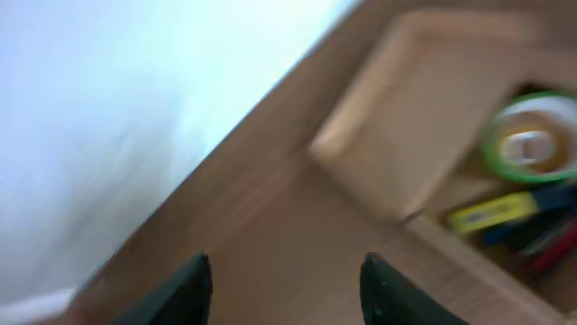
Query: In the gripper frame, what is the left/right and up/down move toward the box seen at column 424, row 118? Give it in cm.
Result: right by 15.0 centimeters, down by 2.6 centimeters
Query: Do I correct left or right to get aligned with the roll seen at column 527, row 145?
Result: right
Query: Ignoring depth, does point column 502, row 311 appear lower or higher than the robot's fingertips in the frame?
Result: lower
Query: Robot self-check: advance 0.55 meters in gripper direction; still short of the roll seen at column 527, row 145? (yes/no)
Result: no
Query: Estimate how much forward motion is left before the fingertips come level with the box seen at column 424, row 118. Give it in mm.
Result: approx. 240 millimeters
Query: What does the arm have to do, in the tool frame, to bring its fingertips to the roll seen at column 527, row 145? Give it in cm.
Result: right by 26.7 centimeters, down by 5.3 centimeters, forward by 22.9 centimeters
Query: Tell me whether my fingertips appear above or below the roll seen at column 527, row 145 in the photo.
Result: below
